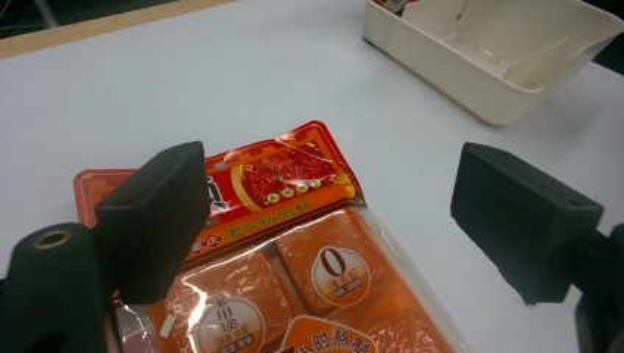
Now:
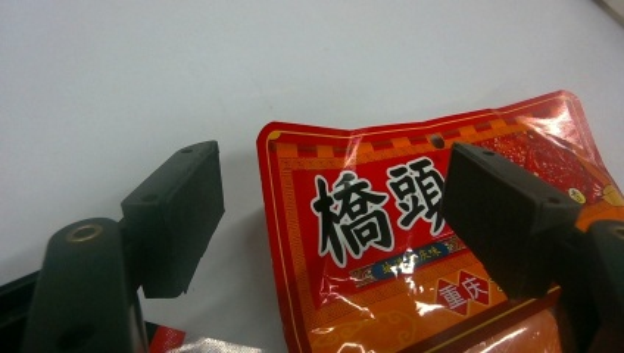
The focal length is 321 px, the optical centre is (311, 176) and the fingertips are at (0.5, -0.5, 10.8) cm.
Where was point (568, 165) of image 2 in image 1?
[317, 165]
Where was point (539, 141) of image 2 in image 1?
[298, 154]
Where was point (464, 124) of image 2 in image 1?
[242, 152]
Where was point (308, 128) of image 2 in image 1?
[117, 170]
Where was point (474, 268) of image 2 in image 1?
[220, 231]
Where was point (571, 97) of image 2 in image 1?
[321, 124]
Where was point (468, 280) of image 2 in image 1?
[211, 237]
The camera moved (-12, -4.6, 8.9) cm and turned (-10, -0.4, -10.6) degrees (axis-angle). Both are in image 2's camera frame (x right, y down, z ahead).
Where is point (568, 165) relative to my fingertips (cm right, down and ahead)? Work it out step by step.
Match in image 1: (317, 165)
Lens distortion: small
Corrected for the turn = (317, 165) rotated by (10, 0.4, 10.6) degrees = (327, 110)
Parallax in x = 327 - 568 = -241 px
Pixels from centre = 327 - 311 = 16 px
Depth = (focal length * move right - pixels from centre * move ahead) / parallax = (321 * (-12) - 16 * 8.9) / (-241) = (-3852 - 142.4) / (-241) = -3994.4 / (-241) = 16.6 cm
Right of the camera ≈ 13.5 cm
Down from the camera ≈ -0.6 cm
From the fingertips = (right, down, depth) - fingertips = (13.5, -0.6, 16.6) - (0.5, -0.5, 10.8) = (13.0, -0.1, 5.8) cm
If I closed now, would that point be between the fingertips? no
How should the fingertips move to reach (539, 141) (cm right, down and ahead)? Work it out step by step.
Match in image 1: (298, 154)
Lens distortion: small
Corrected for the turn = (298, 154) rotated by (10, 0.4, 10.6) degrees = (310, 95)
Parallax in x = 310 - 539 = -229 px
Pixels from centre = 310 - 311 = -1 px
Depth = (focal length * move right - pixels from centre * move ahead) / parallax = (321 * (-12) - (-1) * 8.9) / (-229) = (-3852 - (-8.9)) / (-229) = -3843.1 / (-229) = 16.8 cm
Right of the camera ≈ 12.1 cm
Down from the camera ≈ -1.9 cm
From the fingertips = (right, down, depth) - fingertips = (12.1, -1.9, 16.8) - (0.5, -0.5, 10.8) = (11.6, -1.4, 6.0) cm
If I closed now, would that point be between the fingertips? no
